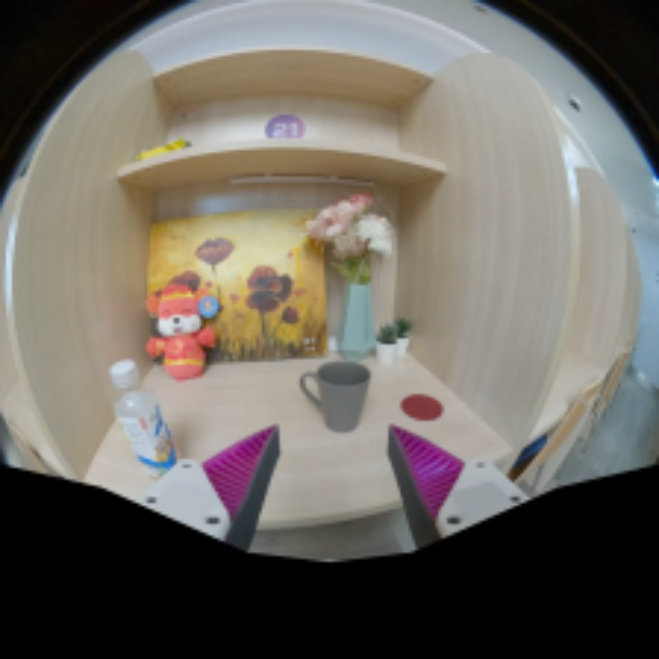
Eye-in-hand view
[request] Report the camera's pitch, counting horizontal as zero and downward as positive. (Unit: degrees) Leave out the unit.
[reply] 19
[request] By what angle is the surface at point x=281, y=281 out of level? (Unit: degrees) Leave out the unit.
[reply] 78
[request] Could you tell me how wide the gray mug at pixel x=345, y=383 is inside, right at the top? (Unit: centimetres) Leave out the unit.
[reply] 8
